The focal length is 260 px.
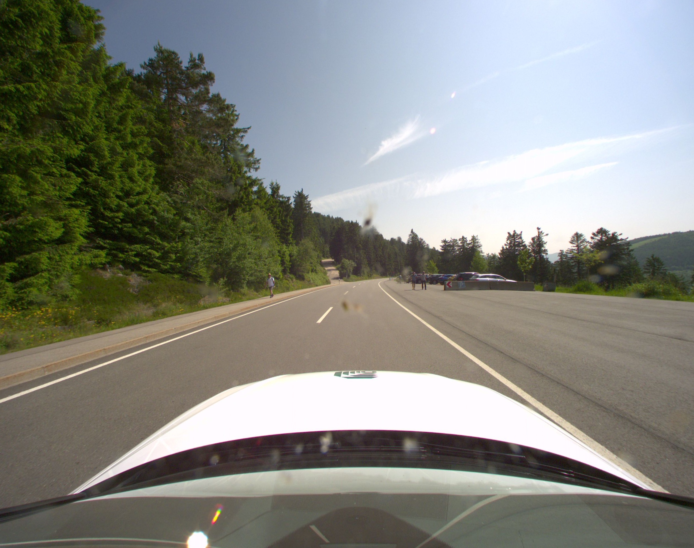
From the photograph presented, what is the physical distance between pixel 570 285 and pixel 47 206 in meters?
32.4

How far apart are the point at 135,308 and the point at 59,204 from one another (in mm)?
4303

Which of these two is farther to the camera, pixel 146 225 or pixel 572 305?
pixel 146 225

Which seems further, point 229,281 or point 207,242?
point 229,281

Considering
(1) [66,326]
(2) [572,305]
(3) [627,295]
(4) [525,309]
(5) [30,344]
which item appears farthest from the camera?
(3) [627,295]

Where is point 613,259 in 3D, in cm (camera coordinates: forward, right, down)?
(6915, 6976, -330)

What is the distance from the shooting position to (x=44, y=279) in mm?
8172

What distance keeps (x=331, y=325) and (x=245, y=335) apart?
241 centimetres

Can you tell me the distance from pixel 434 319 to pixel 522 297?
9901 millimetres

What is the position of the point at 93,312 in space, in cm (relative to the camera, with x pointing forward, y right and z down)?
(913, -909, 140)

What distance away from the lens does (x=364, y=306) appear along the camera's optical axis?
12.2 meters

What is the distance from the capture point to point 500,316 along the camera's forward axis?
8973 mm

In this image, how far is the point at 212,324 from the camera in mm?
8657

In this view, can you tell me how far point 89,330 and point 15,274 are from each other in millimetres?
2550

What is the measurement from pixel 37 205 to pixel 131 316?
4.34m

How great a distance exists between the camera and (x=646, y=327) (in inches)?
267

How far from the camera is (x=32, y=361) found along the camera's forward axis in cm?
470

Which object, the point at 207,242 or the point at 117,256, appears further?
the point at 207,242

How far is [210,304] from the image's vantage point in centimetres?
1355

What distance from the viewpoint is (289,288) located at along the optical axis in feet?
91.7

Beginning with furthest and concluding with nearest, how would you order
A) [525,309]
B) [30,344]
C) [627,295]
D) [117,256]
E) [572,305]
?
[627,295] → [117,256] → [572,305] → [525,309] → [30,344]

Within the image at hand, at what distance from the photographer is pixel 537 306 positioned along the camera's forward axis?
37.1 ft

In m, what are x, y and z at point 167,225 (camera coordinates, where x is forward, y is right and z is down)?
(15.17, -10.79, -2.72)
